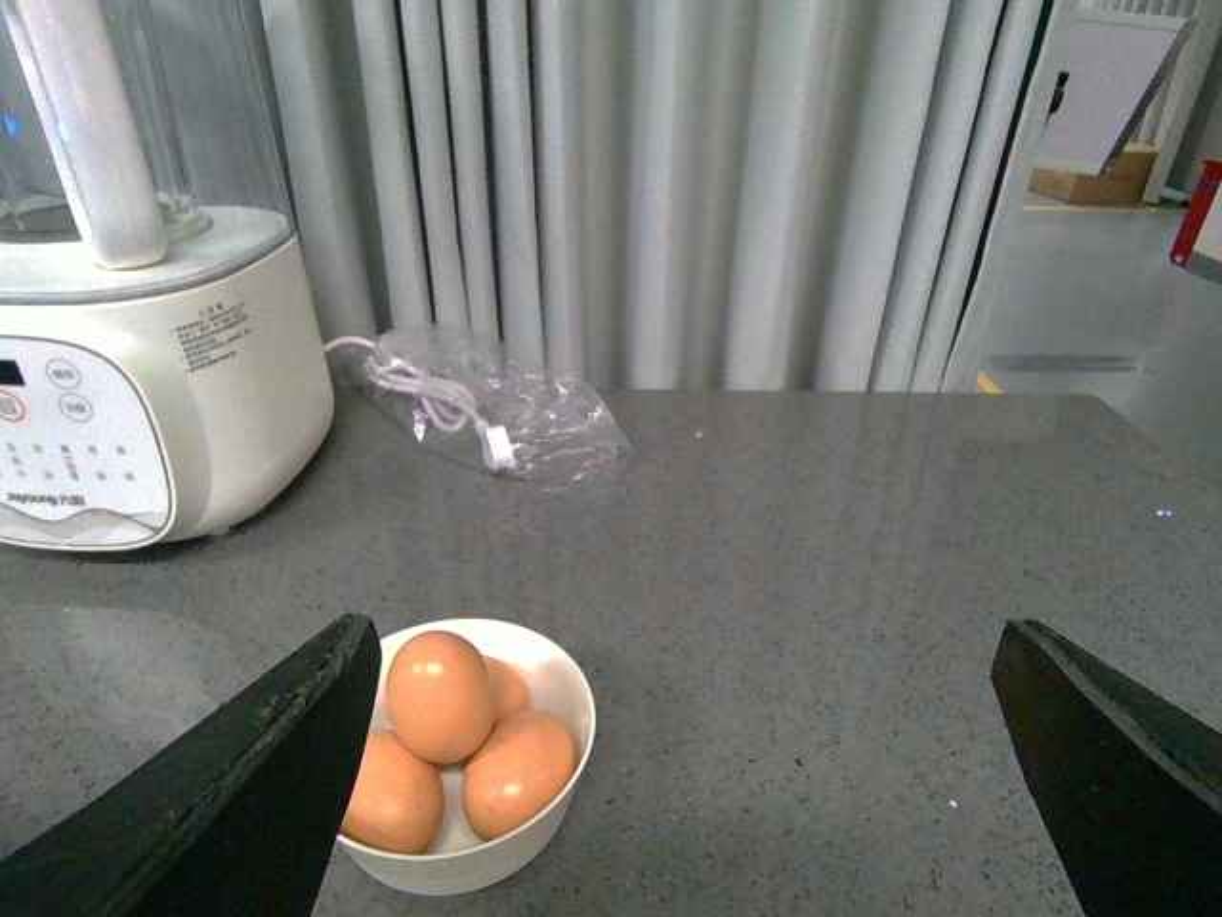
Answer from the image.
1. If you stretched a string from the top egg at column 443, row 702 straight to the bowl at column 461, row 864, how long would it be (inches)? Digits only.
2.2
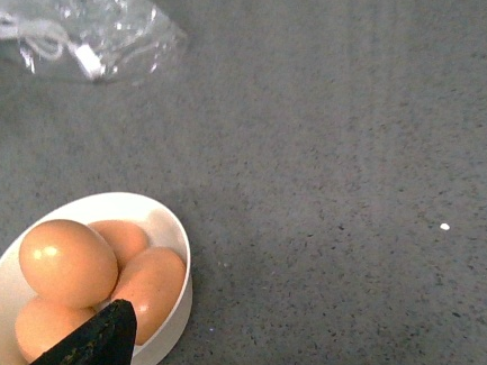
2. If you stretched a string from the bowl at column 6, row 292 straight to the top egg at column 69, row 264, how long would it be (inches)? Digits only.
2.6
